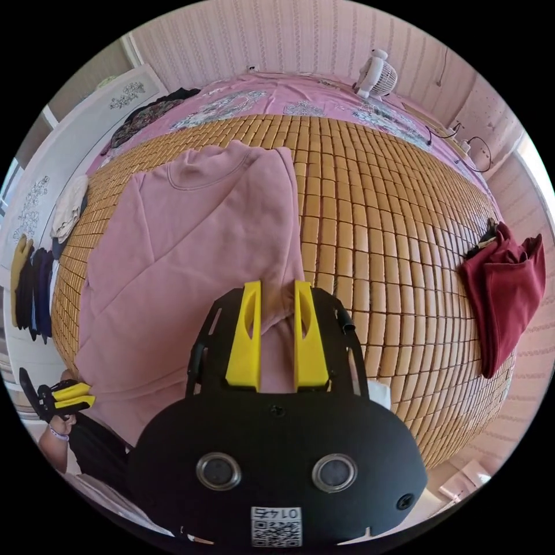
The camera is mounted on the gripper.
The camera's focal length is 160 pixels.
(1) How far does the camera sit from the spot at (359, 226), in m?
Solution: Estimated at 0.198 meters.
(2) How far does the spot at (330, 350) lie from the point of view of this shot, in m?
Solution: Maybe 0.070 meters.
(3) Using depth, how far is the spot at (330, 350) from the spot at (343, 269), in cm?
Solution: ~13.7 centimeters
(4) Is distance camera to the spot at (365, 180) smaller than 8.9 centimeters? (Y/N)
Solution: N
